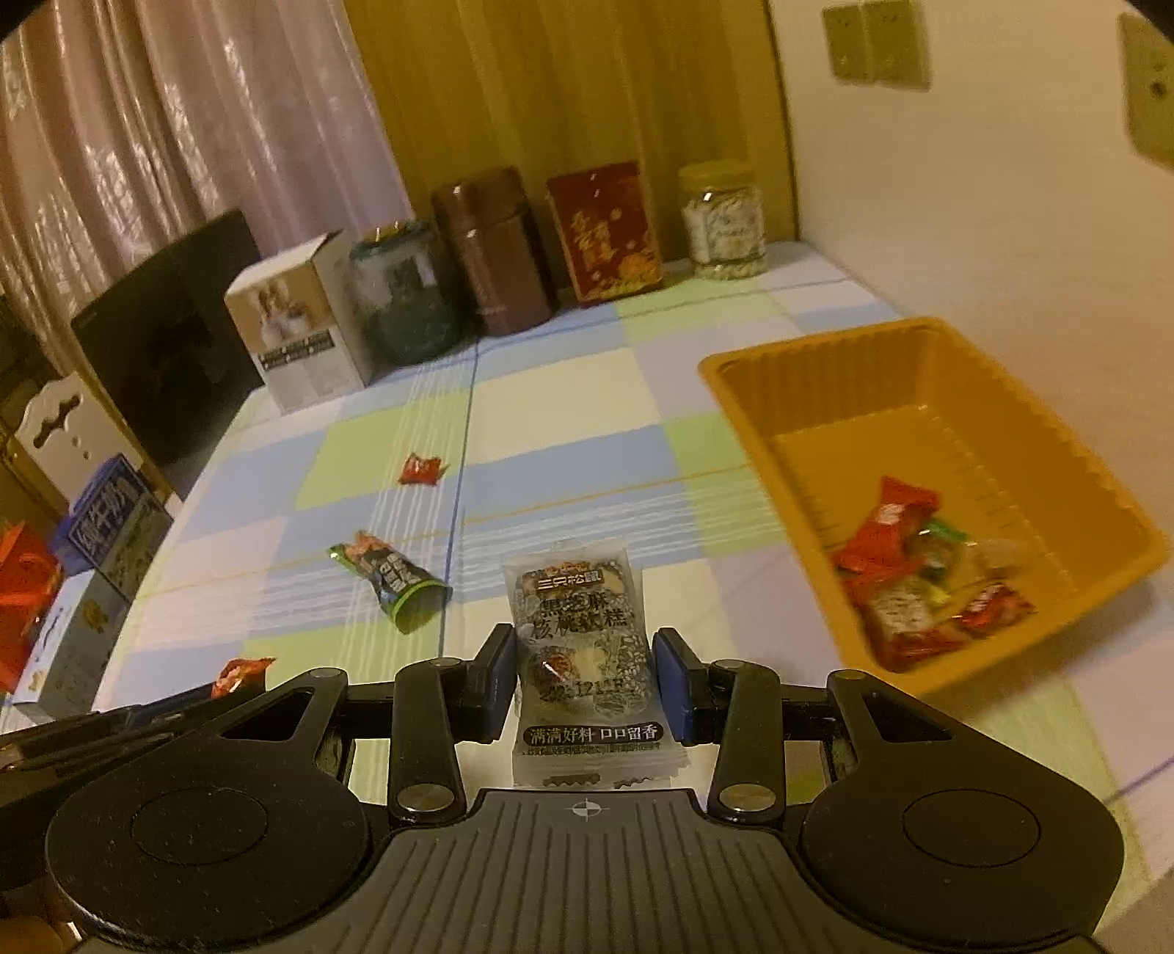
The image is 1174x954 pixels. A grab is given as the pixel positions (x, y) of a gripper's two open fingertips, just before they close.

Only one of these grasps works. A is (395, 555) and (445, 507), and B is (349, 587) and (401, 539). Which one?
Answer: B

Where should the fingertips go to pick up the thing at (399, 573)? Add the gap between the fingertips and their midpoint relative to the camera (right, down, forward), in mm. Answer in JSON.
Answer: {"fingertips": [[349, 601], [415, 538]], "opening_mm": 69, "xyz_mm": [-146, 44, 377]}

